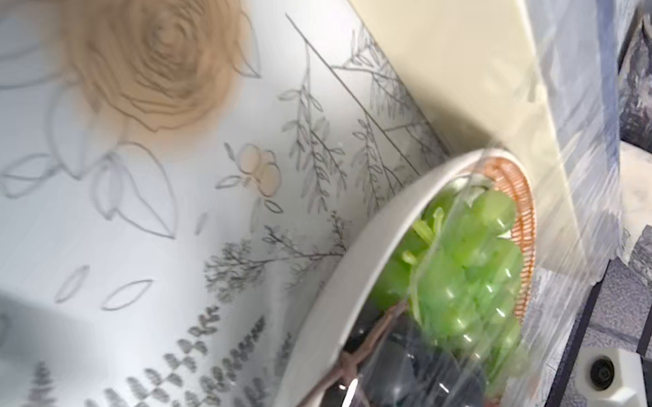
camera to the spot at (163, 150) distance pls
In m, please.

0.11 metres from the camera.

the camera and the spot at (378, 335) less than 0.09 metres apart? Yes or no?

No.

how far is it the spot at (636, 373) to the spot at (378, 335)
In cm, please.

24 centimetres

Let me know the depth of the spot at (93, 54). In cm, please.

Roughly 10 centimetres from the viewpoint.

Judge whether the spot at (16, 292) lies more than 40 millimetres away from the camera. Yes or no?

Yes.

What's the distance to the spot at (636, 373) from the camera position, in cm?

I'd estimate 28 centimetres.

